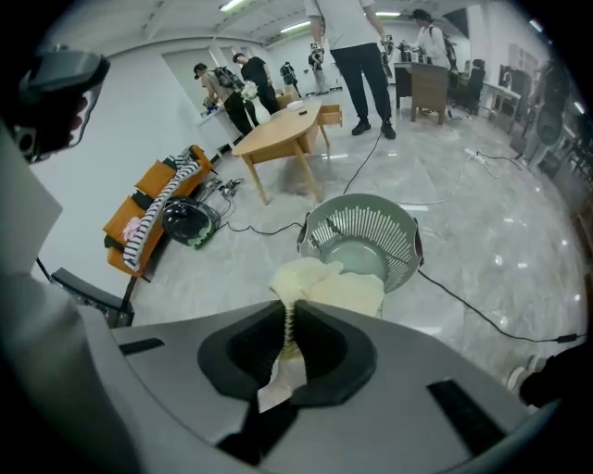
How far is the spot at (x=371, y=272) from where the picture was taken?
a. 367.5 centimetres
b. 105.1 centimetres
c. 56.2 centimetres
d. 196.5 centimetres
c. 56.2 centimetres
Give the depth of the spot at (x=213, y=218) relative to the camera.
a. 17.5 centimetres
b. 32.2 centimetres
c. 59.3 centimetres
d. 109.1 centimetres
d. 109.1 centimetres
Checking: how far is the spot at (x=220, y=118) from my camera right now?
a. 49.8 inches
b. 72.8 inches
b. 72.8 inches
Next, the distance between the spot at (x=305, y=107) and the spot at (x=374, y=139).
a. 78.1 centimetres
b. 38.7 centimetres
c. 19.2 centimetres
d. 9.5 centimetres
a. 78.1 centimetres
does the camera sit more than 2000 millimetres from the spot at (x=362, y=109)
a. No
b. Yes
a. No
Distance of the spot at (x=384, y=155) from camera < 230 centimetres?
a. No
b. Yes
b. Yes
